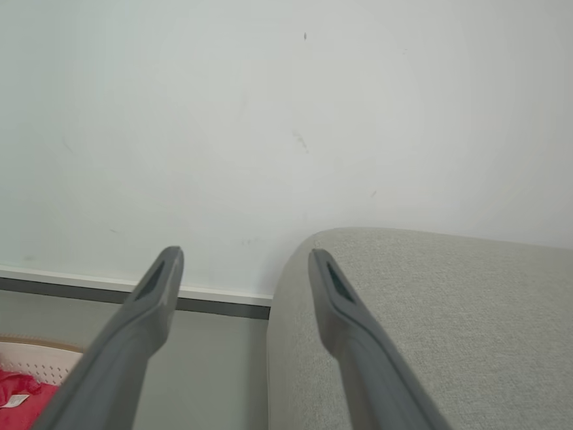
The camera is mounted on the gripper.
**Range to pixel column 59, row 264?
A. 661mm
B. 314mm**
A.

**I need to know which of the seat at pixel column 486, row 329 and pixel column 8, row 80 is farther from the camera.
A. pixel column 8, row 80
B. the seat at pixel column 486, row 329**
A.

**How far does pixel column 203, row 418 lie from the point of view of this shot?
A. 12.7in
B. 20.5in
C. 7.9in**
B.

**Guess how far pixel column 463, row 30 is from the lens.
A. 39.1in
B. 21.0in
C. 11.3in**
B.

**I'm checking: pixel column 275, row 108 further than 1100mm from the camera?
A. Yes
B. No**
B.

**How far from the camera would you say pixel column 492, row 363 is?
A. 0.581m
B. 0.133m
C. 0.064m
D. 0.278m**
D.

